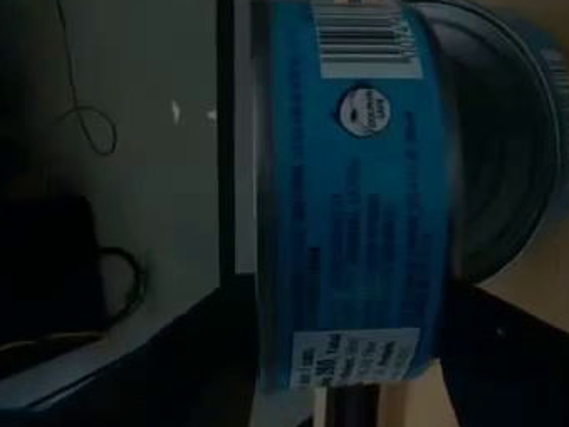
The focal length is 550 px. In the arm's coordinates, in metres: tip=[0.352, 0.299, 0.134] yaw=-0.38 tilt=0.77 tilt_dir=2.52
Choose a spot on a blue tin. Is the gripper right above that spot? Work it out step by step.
Blue tin: at (349, 190)
Going straight down, the gripper lands at: (361, 301)
Gap right in the picture ≈ 0.007 m (measured in the arm's xy plane; from this camera angle, the point appears left of the landing spot)
Gap up in the picture ≈ 0.025 m
Picture right, in the arm's axes = (cos(yaw), sin(yaw)) = (cos(-0.38), sin(-0.38)) = (0.929, -0.371)
Picture up, in the arm's axes = (-sin(yaw), cos(yaw)) = (0.371, 0.929)
Move = gap right × picture right + gap up × picture up = 0.007 × (0.929, -0.371) + 0.025 × (0.371, 0.929) = (0.016, 0.021) m
Target = tip + move = (0.352, 0.299) + (0.016, 0.021) = (0.368, 0.320) m
Distance to move = √(0.016² + 0.021²) = 0.026 m
Lined up (within 0.02 m)? 0.026 ≥ 0.02, so no
